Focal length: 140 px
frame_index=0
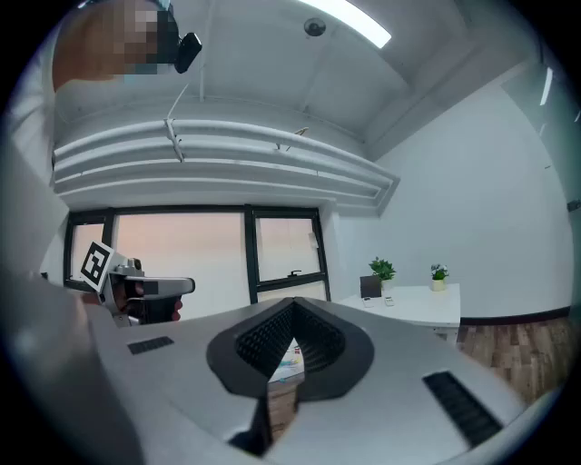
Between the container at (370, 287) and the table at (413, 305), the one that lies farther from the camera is the container.
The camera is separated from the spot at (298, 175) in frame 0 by 1.46 metres.
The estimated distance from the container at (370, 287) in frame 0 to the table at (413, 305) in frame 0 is 0.37 metres.
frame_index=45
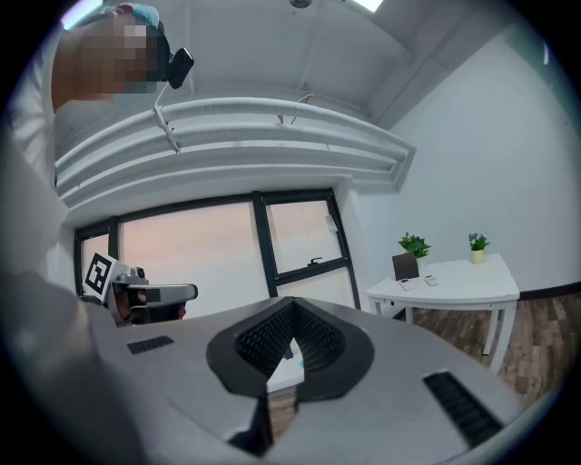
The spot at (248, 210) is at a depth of 1.33 metres.
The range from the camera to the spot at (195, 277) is 1.05 metres.
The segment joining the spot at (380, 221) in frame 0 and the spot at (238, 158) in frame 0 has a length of 2.11 metres.
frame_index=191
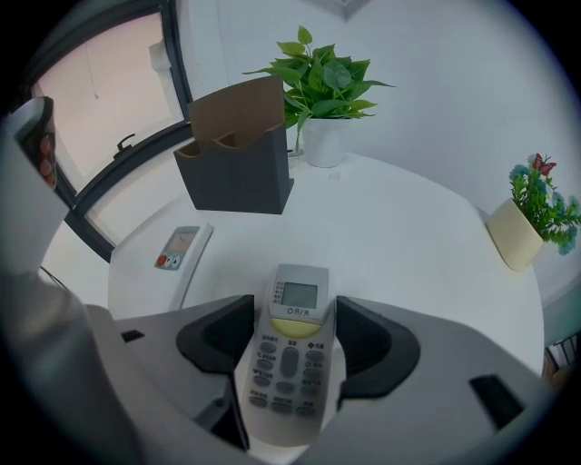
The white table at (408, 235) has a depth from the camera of 0.14 metres.
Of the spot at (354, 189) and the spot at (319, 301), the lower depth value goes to the spot at (319, 301).
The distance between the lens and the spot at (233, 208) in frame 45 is 1.29 metres.
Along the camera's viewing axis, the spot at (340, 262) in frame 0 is 1.47 metres out.
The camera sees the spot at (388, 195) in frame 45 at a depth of 1.63 metres.
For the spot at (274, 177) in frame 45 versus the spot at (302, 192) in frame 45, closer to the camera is the spot at (274, 177) in frame 45.
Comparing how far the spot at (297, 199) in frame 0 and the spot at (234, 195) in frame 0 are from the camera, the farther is the spot at (297, 199) in frame 0.
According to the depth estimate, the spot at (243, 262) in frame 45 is 1.21 metres from the camera.
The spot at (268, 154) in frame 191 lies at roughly 0.14 metres from the camera.
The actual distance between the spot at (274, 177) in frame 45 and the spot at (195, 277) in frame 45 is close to 1.14 metres.
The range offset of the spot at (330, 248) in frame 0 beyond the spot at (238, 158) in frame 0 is 0.58 metres.
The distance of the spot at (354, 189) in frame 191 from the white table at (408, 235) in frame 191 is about 0.11 metres.
